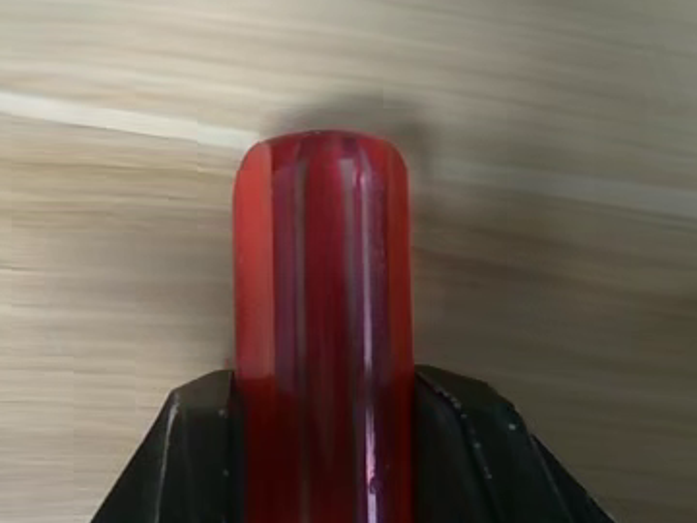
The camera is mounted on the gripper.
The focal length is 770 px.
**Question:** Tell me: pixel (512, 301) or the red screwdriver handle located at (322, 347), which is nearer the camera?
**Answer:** red screwdriver handle located at (322, 347)

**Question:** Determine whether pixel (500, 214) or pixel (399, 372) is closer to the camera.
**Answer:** pixel (399, 372)

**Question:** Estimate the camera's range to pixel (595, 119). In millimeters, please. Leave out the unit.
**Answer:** 125

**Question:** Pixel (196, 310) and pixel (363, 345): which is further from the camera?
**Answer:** pixel (196, 310)

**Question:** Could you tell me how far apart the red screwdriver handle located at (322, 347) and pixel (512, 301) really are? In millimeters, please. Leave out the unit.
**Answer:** 40

